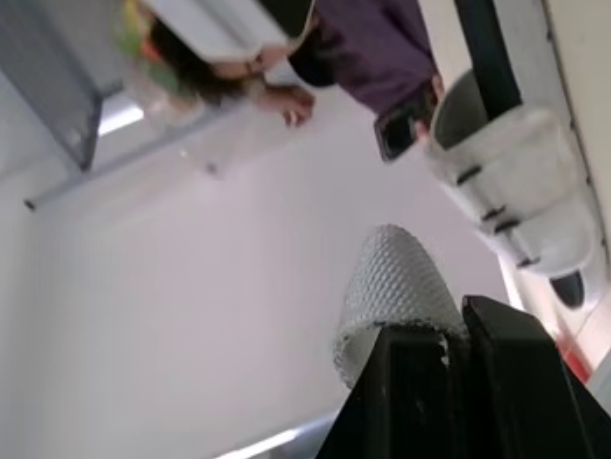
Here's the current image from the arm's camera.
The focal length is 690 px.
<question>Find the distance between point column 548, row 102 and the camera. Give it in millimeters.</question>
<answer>Roughly 365 mm from the viewpoint.</answer>
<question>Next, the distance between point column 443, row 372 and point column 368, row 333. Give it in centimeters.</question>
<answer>Somewhere around 1.9 cm.</answer>
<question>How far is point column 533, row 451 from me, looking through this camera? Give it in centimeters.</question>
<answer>Close to 6.0 cm.</answer>
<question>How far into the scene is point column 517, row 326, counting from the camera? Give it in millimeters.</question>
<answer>I'd say 77 mm.</answer>
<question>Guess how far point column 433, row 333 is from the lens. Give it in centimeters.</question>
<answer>I'd say 7.9 cm.</answer>
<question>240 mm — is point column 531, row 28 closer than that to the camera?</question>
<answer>No</answer>
